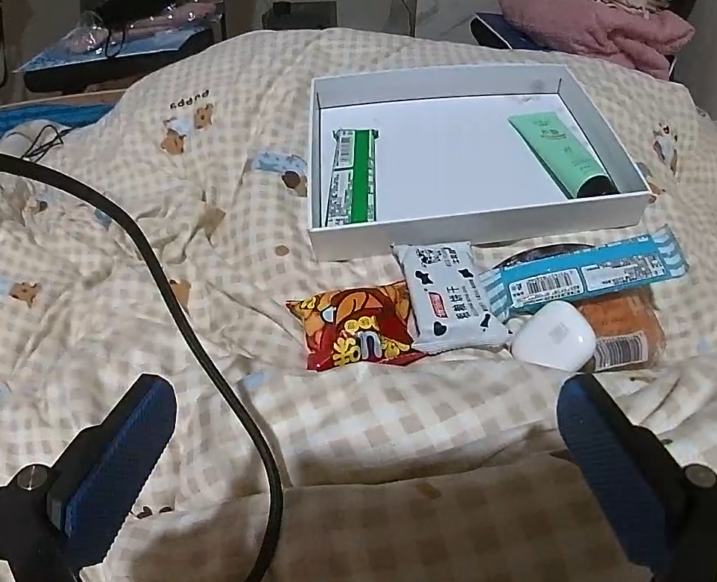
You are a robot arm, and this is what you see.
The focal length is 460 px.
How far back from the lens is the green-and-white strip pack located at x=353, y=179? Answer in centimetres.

36.4cm

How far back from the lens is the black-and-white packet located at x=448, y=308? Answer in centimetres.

26.0cm

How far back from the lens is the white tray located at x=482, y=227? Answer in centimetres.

31.4cm

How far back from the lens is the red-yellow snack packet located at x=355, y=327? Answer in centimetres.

25.4cm

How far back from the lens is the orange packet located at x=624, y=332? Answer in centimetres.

24.5cm

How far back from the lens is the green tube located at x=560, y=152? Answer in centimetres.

34.9cm

